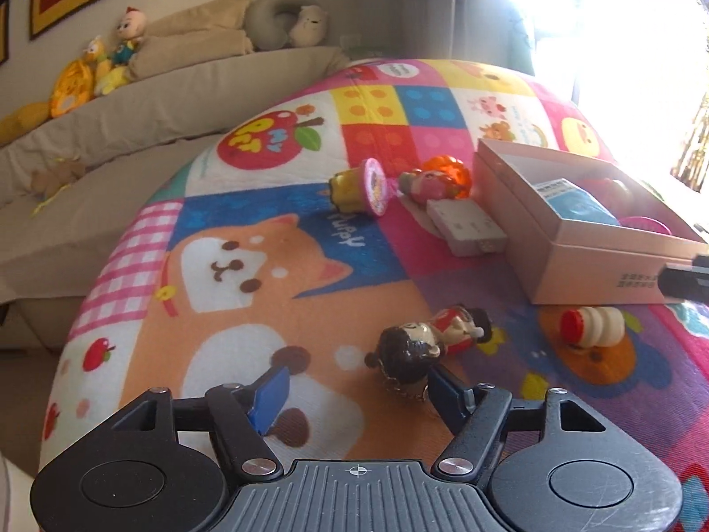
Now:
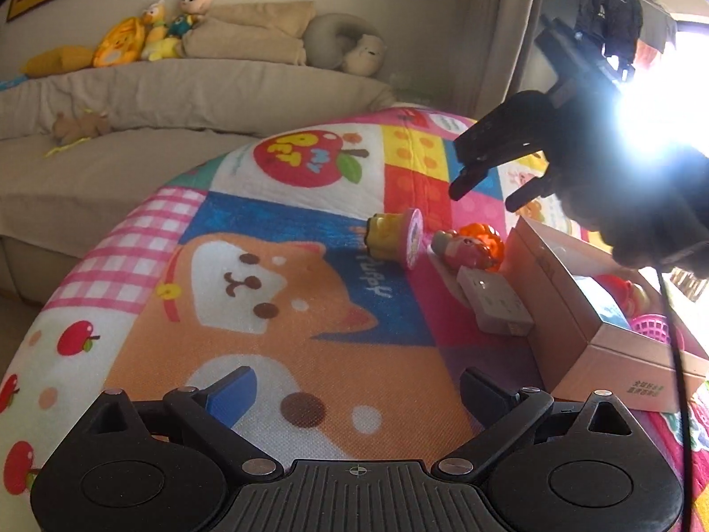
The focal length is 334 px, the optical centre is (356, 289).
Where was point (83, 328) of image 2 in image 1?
[100, 344]
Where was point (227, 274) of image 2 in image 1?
[213, 264]
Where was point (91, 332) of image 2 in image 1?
[107, 345]
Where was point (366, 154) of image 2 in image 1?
[321, 121]
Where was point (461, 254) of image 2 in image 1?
[426, 189]
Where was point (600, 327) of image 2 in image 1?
[561, 227]
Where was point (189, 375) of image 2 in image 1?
[192, 356]
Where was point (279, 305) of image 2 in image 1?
[261, 278]
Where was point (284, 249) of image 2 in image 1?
[260, 228]
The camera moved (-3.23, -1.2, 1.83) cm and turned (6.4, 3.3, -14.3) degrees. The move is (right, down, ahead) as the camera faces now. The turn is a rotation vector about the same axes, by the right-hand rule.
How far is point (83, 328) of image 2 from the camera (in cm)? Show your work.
Same point in image 1: (100, 344)
Lens distortion: too large to triangulate
Estimated depth ≈ 15.1 cm
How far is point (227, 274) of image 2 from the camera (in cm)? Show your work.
Same point in image 1: (213, 264)
Lens distortion: too large to triangulate
Estimated depth ≈ 23.5 cm
